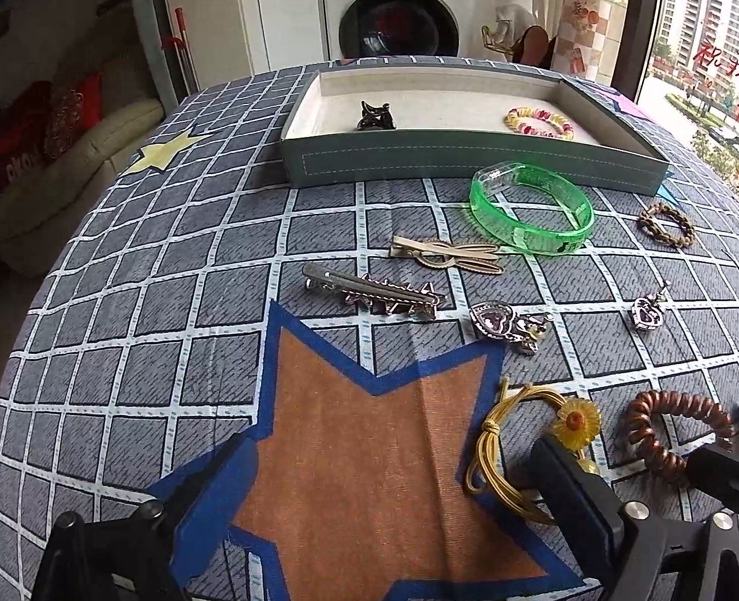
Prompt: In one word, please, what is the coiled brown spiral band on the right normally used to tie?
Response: Hair

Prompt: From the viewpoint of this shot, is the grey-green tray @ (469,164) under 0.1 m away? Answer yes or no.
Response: no

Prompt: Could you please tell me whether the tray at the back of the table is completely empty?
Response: No, there are a couple of items inside the tray.

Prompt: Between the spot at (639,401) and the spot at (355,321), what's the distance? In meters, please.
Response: 0.127

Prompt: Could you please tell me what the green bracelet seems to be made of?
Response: It seems to be made of translucent plastic.

